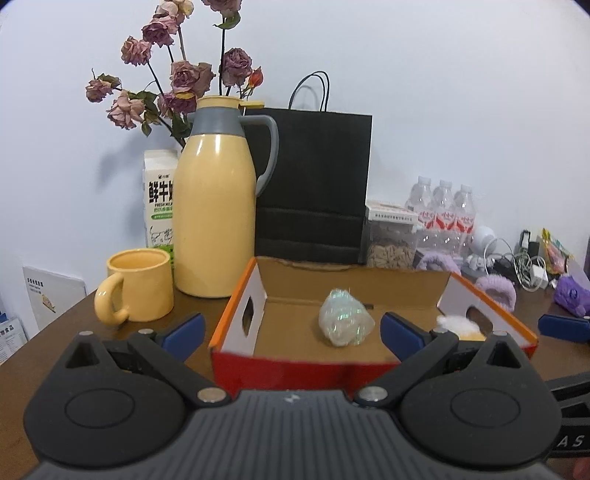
Question: What's the depth of the point at x=72, y=335 in this frame? A rough figure will do. Use a full sentence.
Answer: From the lens, the point at x=72, y=335 is about 26 centimetres away.

Question: Quick one: depth of the point at x=211, y=38? A rough figure will do. Use a full sentence.
Answer: The picture puts the point at x=211, y=38 at a depth of 53 centimetres.

Question: Find the depth of the point at x=448, y=304. A rough figure will do. Use a full sentence.
Answer: The distance from the camera to the point at x=448, y=304 is 40 centimetres.

Question: Camera-to-point at x=499, y=318 range? A rough figure will do. Use a full sentence.
Answer: The depth of the point at x=499, y=318 is 27 centimetres.

Question: Quick one: the point at x=446, y=142 nearer the lens than the point at x=303, y=323?
Answer: nope

Question: Need depth of the point at x=68, y=232 from the camera. A rough figure will do. Use a full sentence.
Answer: From the lens, the point at x=68, y=232 is about 68 centimetres away.

Question: Estimate the true distance between the point at x=499, y=318 and the point at x=303, y=323. A rough figure will do. Use a full sentence.
Answer: The point at x=499, y=318 and the point at x=303, y=323 are 27 centimetres apart.

